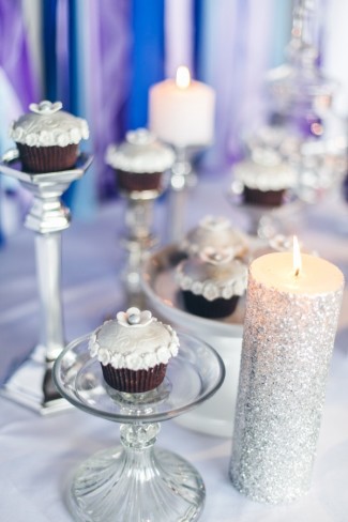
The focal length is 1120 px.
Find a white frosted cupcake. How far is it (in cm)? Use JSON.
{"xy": [134, 350], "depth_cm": 85.7}
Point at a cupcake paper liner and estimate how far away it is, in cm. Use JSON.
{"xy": [134, 378], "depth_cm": 87.0}
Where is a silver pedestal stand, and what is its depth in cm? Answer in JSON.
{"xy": [137, 241], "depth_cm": 128.7}
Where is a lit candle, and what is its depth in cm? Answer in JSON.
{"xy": [284, 372], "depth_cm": 87.4}
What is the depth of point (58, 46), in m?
1.442
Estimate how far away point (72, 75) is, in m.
1.480
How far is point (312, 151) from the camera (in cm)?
150.4
